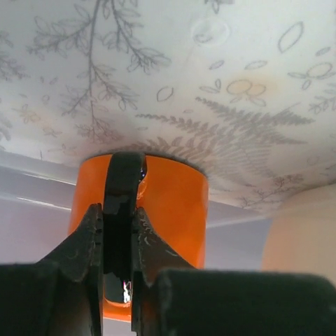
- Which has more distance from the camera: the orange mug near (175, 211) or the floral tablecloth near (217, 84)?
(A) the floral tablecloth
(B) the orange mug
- B
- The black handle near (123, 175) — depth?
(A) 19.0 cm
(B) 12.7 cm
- B
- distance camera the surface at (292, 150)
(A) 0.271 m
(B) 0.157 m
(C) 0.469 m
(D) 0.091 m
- B
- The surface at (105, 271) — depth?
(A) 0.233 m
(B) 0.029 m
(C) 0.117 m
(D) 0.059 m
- C
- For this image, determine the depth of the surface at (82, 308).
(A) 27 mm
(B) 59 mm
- B
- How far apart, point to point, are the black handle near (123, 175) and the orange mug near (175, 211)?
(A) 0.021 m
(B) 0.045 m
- B
